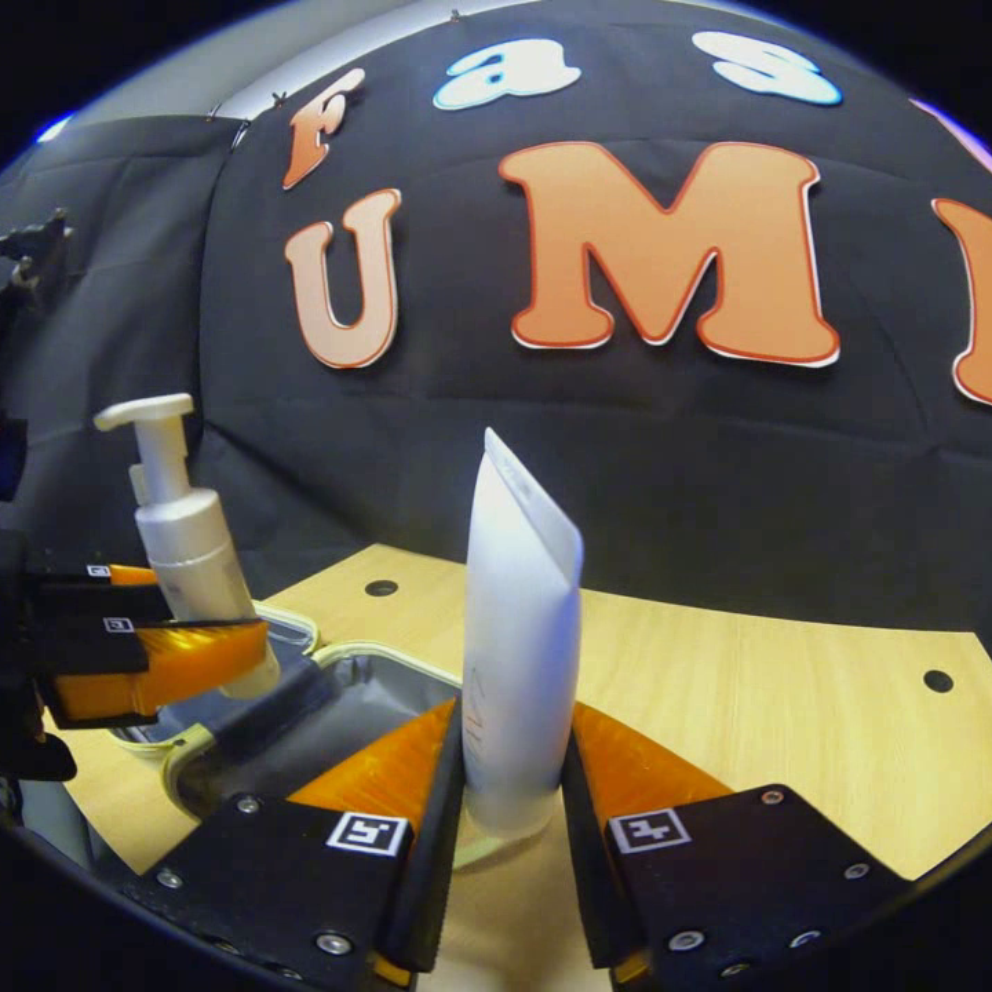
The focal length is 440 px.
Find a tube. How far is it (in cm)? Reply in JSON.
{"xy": [525, 542], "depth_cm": 9.0}
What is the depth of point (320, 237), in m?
0.55
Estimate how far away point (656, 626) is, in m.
0.54
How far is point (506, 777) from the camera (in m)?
0.10
